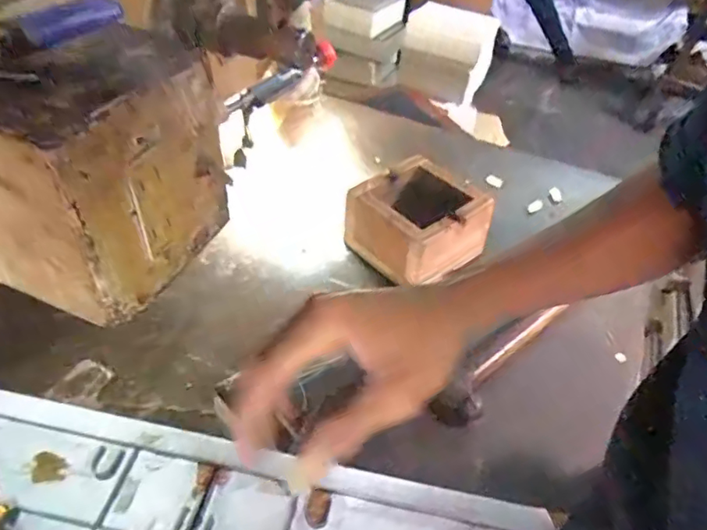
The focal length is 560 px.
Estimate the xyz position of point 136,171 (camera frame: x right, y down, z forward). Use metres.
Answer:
(-0.115, -0.050, 0.298)

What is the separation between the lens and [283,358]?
0.291m

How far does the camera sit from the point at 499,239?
31.09 inches

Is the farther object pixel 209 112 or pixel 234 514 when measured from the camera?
pixel 234 514

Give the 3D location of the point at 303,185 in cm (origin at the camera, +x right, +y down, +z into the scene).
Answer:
(-7.2, -11.3, 79.5)

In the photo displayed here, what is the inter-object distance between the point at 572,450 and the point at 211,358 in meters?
0.351

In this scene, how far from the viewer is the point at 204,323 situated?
1.869 feet

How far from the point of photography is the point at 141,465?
44.3cm

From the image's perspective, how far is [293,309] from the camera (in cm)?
60.5

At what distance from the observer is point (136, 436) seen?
0.460 meters

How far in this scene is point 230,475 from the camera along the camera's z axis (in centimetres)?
44.4

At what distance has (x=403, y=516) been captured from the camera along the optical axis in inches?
16.93

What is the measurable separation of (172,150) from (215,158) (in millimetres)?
43

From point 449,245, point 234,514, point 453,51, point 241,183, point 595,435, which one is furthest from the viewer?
point 453,51

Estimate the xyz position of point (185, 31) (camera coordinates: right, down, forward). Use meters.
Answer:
(-0.143, -0.198, 0.475)

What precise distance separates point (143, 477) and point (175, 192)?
24.0cm

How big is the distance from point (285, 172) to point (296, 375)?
504mm

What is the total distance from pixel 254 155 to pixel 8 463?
41.3cm

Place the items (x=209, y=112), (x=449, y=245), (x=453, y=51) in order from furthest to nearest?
(x=453, y=51) → (x=449, y=245) → (x=209, y=112)

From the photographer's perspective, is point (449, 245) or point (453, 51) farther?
point (453, 51)

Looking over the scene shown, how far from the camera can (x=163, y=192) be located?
1.064 feet

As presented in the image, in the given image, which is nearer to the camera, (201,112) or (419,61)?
(201,112)

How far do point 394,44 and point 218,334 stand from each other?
1470 millimetres
